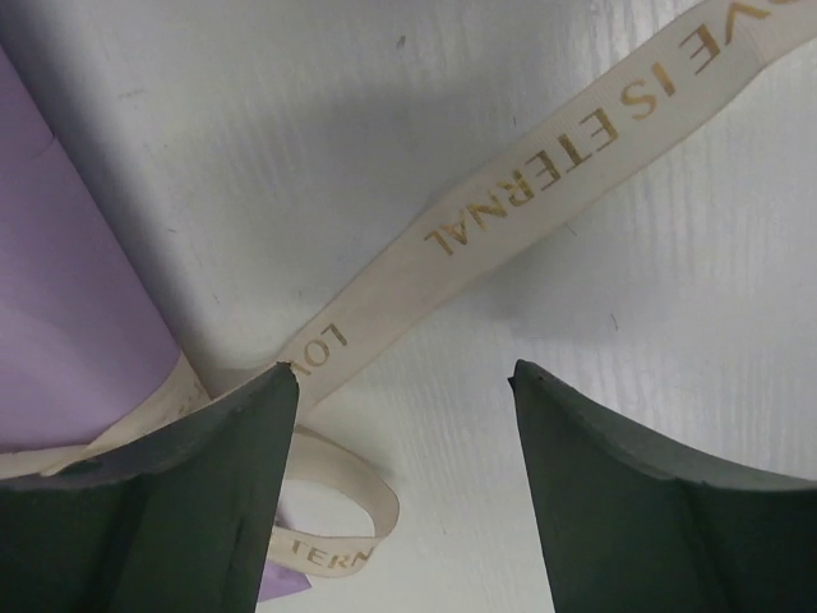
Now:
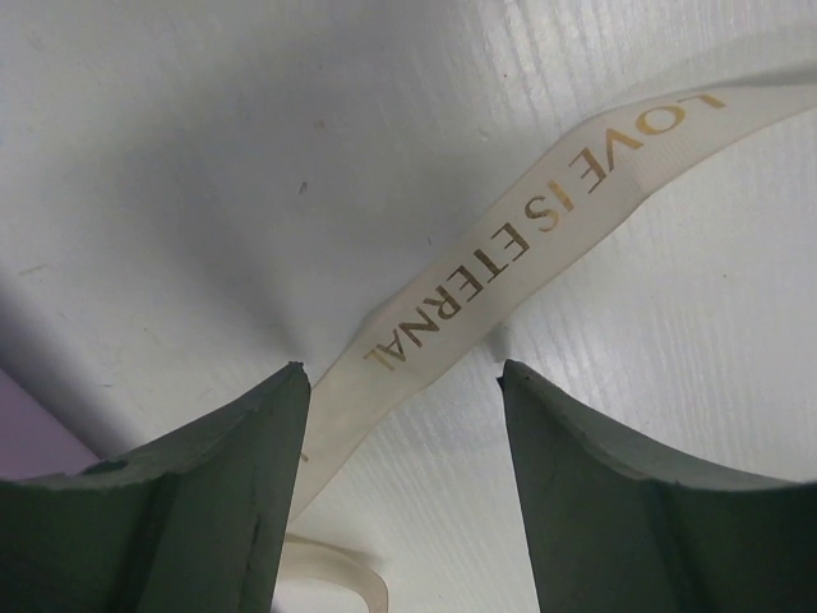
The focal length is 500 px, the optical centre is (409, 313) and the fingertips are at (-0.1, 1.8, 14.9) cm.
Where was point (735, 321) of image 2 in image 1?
out of view
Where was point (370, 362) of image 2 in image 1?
[430, 243]
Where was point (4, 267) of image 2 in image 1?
[106, 86]
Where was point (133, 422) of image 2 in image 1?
[189, 274]
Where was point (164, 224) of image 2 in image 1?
[260, 62]
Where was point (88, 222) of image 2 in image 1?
[190, 51]
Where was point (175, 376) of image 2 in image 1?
[237, 230]
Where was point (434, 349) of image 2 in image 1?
[499, 236]
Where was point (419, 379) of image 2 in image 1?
[477, 267]
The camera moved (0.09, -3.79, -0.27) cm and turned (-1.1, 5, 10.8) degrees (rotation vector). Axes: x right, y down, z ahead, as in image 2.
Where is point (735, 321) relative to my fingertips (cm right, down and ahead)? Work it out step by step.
In image 1: out of view, so can't triangulate
Estimated depth: about 14.4 cm
Right of the camera = (x - centre x) * depth / focal length = (735 - 409) * 14.4 / 500 = 9.4 cm
Down from the camera = (y - centre y) * depth / focal length = (321 - 313) * 14.4 / 500 = 0.2 cm
From the fingertips = (right, down, depth) - fingertips = (9.4, 0.2, 14.4) - (-0.1, 1.8, 14.9) = (9.5, -1.6, -0.5) cm
If I closed now, would that point be between the fingertips? no
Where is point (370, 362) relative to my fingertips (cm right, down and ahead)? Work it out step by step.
In image 1: (430, 243)
Lens distortion: small
Without the rotation = (430, 243) rotated by (1.1, -5, -10.8) degrees = (372, 235)
Parallax in y = 235 - 362 = -127 px
Pixels from centre = 235 - 313 = -78 px
Depth = (focal length * move down - pixels from centre * move ahead) / parallax = (500 * (-3.79) - (-78) * (-0.27)) / (-127) = (-1895 - 21.06) / (-127) = -1916.06 / (-127) = 15.1 cm
Right of the camera = (x - centre x) * depth / focal length = (370 - 409) * 15.1 / 500 = -1.2 cm
Down from the camera = (y - centre y) * depth / focal length = (362 - 313) * 15.1 / 500 = 1.5 cm
From the fingertips = (right, down, depth) - fingertips = (-1.2, 1.5, 15.1) - (-0.1, 1.8, 14.9) = (-1.1, -0.3, 0.2) cm
If I closed now, would that point be between the fingertips? yes
